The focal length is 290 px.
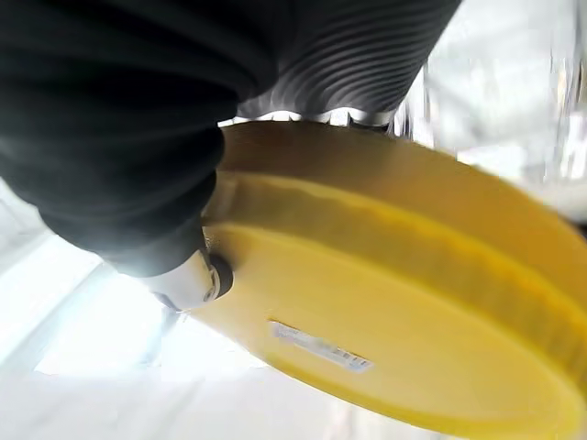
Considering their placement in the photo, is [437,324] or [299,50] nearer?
[299,50]

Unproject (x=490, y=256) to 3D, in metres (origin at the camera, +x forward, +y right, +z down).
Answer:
(0.078, 0.056, 0.006)

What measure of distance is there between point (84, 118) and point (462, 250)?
8.8cm

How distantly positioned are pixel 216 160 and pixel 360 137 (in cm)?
5.2

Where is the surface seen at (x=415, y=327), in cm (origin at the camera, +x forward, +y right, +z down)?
(10.3, 4.8, 3.3)

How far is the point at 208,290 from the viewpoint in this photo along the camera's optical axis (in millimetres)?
106

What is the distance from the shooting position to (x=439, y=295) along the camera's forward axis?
79mm

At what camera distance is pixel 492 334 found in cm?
8.2

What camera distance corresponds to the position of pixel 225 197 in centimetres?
9.2

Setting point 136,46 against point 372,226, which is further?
point 372,226

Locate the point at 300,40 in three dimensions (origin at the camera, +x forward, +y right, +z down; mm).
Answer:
(61, 4, -41)

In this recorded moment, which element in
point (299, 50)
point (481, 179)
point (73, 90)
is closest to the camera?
point (73, 90)

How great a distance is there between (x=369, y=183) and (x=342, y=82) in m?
0.03

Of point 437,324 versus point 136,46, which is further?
point 437,324

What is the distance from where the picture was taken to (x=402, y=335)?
4.45 inches

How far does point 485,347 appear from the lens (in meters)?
0.09

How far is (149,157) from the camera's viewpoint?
0.06m

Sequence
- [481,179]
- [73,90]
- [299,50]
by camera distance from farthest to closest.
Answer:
[481,179], [299,50], [73,90]

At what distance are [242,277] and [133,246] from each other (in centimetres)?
6.3

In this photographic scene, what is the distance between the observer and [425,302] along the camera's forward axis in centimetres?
8.5

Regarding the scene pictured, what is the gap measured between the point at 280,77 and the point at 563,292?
0.10 metres

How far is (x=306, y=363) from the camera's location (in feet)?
0.64

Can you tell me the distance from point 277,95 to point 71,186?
61 millimetres
